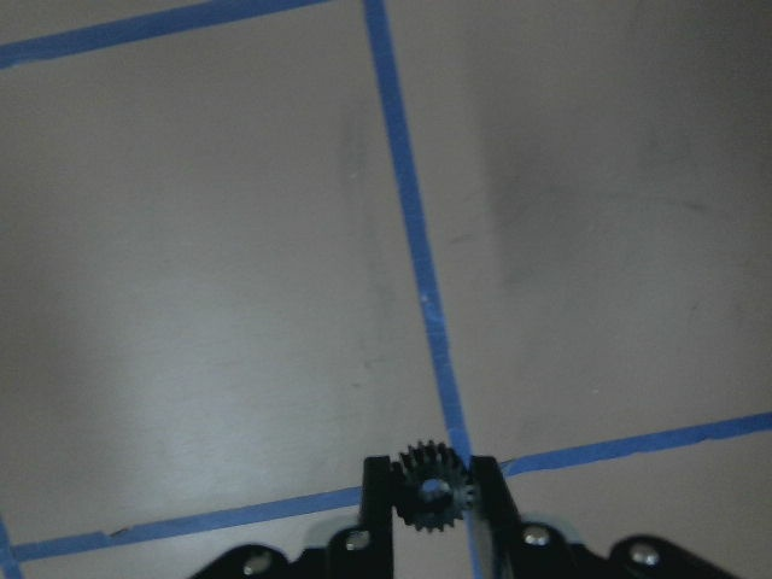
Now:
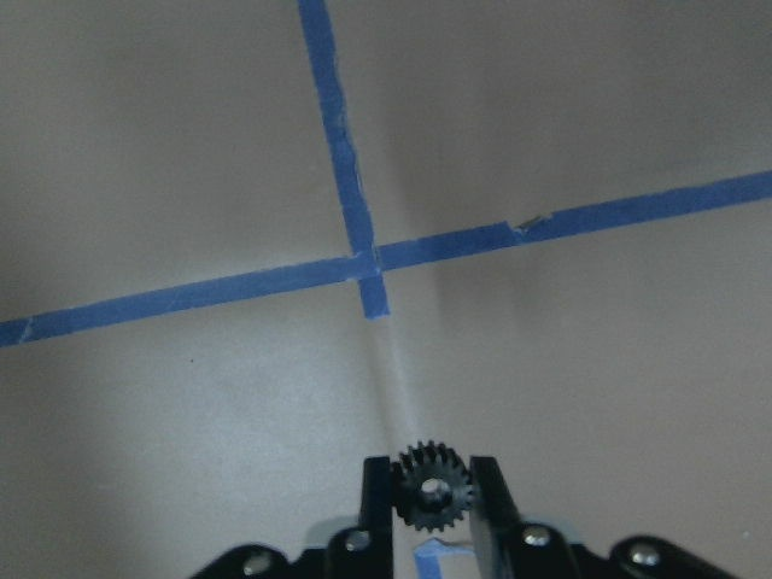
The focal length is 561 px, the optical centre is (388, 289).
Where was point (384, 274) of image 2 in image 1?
[18, 563]
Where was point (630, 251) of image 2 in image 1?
[190, 550]
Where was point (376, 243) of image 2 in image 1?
[10, 542]
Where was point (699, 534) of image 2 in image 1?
out of view
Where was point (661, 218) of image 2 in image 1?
[208, 529]
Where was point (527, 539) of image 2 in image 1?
on the gripper
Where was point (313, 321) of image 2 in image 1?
out of view
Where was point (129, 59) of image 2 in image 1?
out of view
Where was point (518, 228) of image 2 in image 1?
[108, 534]
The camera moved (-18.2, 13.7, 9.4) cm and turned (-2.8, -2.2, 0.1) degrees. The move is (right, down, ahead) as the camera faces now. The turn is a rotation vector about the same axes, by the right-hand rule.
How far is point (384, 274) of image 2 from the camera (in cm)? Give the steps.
Same point in image 1: (18, 563)
Lens distortion: small
Corrected for the turn = (18, 563) rotated by (2.8, 2.2, -0.1) degrees = (56, 524)
Disparity in x = 56 - 384 = -328 px
Pixels from centre = 56 - 388 = -332 px
Depth = (focal length * move right - pixels from centre * move ahead) / disparity = (561 * (-18.2) - (-332) * 9.4) / (-328) = (-10210.2 - (-3120.8)) / (-328) = -7089.4 / (-328) = 21.6 cm
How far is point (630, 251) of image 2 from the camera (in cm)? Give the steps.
Same point in image 1: (190, 550)
Lens distortion: small
Corrected for the turn = (190, 550) rotated by (2.8, 2.2, -0.1) degrees = (218, 515)
Disparity in x = 218 - 630 = -412 px
Pixels from centre = 218 - 388 = -170 px
Depth = (focal length * move right - pixels from centre * move ahead) / disparity = (561 * (-18.2) - (-170) * 9.4) / (-412) = (-10210.2 - (-1598)) / (-412) = -8612.2 / (-412) = 20.9 cm
